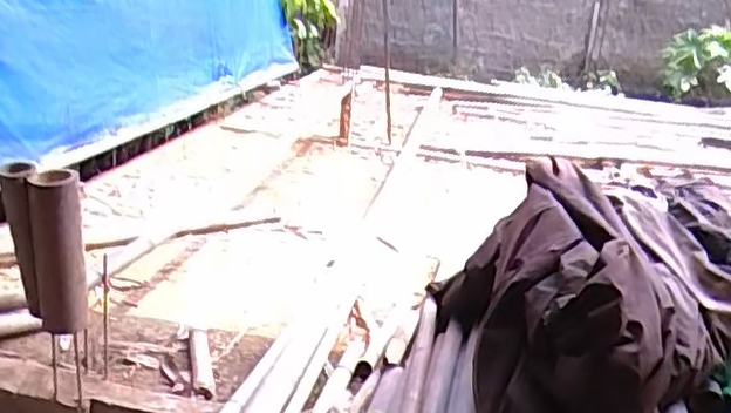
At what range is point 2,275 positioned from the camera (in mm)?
2498

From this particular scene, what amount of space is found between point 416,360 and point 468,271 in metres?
0.333

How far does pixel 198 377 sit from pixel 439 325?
79.4 centimetres

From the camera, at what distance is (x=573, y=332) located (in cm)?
148.6

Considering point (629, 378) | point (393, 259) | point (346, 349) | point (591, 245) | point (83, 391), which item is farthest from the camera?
point (393, 259)

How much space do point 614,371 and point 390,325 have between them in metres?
1.105

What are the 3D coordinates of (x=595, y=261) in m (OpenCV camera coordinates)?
(0.477, 0.113, 1.538)

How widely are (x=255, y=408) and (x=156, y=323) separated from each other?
24.55 inches

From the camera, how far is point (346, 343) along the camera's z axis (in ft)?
7.790

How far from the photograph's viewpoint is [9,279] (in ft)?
8.178

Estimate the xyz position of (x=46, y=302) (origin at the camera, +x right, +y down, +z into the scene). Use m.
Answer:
(-0.715, 0.214, 1.661)

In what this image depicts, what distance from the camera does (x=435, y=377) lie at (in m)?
2.027

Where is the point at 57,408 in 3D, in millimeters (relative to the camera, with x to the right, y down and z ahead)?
(-788, 518, 1900)

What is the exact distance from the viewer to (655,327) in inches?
57.19

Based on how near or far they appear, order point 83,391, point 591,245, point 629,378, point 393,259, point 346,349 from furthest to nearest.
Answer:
1. point 393,259
2. point 346,349
3. point 83,391
4. point 591,245
5. point 629,378

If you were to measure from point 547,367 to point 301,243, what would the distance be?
1.578 meters

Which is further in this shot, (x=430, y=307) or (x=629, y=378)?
(x=430, y=307)

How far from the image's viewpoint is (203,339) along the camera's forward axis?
2214 mm

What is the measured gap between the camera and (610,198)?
192.8cm

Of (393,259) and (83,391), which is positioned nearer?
(83,391)

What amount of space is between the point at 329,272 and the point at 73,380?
0.986 m

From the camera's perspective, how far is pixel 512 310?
5.215 ft
